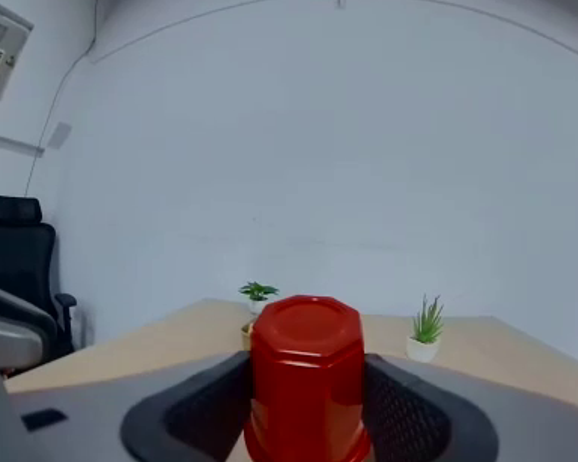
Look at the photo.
estimated 3D distance, the surface at 322,140 to the glossy red cup located at 303,358 (m):
0.792
point-to-point distance the surface at 348,273–the surface at 261,125 (m):
0.624
nearer item, the glossy red cup located at 303,358 vs the surface at 261,125:
glossy red cup located at 303,358
